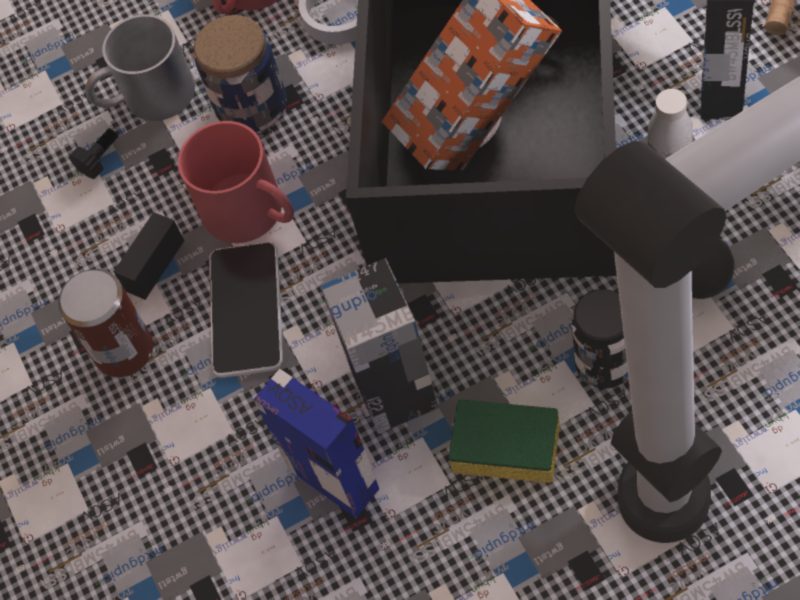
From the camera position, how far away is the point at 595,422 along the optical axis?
59.87 inches

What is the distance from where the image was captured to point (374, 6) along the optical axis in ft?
5.381

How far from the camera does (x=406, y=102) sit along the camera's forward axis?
1.602 metres

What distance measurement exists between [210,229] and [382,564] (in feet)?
1.409

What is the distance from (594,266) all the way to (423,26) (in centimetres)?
39.1

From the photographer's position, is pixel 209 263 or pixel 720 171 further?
pixel 209 263

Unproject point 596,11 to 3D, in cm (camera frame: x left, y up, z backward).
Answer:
(-22.6, 33.1, -176.4)

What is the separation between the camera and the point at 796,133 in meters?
1.053

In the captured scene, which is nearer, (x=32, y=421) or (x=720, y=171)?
(x=720, y=171)

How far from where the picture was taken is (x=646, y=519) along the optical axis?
1429 mm

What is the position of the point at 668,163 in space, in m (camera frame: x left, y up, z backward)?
(-0.173, 0.088, -0.991)

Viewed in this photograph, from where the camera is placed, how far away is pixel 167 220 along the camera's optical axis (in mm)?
1655

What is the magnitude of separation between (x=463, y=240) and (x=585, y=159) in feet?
0.676

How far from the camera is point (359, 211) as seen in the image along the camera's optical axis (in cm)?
150.5

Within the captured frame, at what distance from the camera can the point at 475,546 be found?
147.5 cm

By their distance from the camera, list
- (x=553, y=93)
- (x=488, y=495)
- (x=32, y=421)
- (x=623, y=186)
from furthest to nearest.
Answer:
(x=553, y=93) → (x=32, y=421) → (x=488, y=495) → (x=623, y=186)

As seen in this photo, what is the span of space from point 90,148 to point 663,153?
2.108ft

